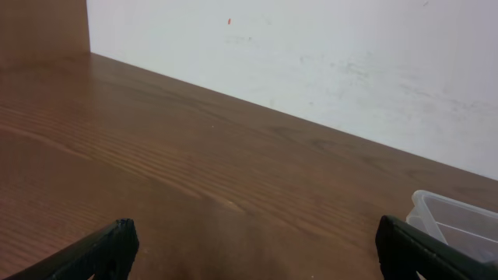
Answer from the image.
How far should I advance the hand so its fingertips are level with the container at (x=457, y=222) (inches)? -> 5.7in.
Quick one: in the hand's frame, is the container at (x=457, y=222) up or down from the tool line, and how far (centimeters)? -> 13.7cm down.
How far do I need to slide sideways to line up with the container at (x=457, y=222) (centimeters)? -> 23.5cm to the right.
